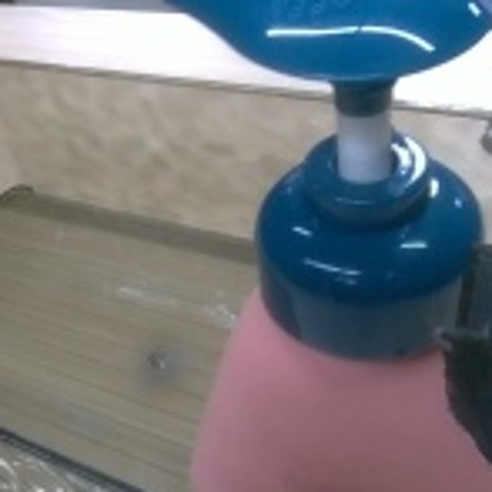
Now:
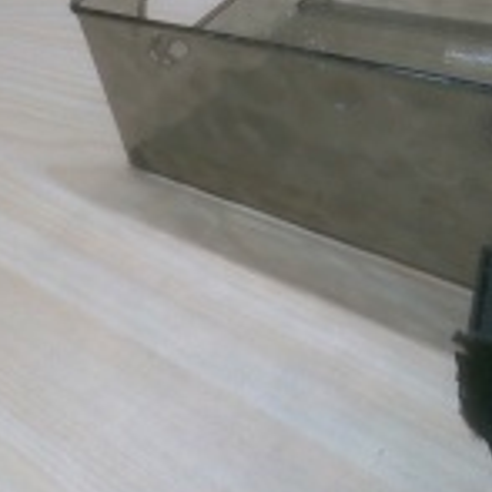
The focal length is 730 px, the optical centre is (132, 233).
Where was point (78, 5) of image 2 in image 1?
out of view
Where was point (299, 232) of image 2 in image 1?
out of view
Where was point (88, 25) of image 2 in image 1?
out of view
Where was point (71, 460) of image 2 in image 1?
out of view
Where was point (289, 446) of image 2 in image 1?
out of view
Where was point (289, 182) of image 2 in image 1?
out of view
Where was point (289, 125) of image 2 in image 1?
out of view
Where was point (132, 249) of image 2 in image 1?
out of view
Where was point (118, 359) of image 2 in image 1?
out of view
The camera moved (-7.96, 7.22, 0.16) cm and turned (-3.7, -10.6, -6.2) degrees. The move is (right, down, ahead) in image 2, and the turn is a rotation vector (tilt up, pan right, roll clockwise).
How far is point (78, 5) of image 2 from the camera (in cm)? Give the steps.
Match in image 1: out of view, so can't triangulate
Estimated depth: about 26.3 cm
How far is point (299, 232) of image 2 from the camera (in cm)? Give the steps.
Match in image 1: out of view, so can't triangulate
Estimated depth: about 26.2 cm
